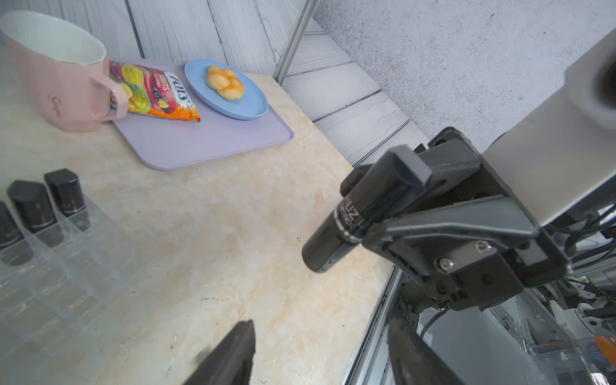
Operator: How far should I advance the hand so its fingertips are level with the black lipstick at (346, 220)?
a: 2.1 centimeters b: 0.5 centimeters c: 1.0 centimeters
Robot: a: 2.1 centimeters
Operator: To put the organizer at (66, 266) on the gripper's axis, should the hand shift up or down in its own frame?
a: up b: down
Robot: b: down
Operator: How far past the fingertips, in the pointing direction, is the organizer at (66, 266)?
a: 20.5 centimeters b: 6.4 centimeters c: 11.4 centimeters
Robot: c: 11.4 centimeters
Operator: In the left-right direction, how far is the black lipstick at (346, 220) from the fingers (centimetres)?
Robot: 1.4 centimeters to the right
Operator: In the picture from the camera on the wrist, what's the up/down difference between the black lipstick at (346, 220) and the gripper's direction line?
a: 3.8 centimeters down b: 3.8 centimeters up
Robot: b: 3.8 centimeters up
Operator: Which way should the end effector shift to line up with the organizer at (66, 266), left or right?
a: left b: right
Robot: a: left
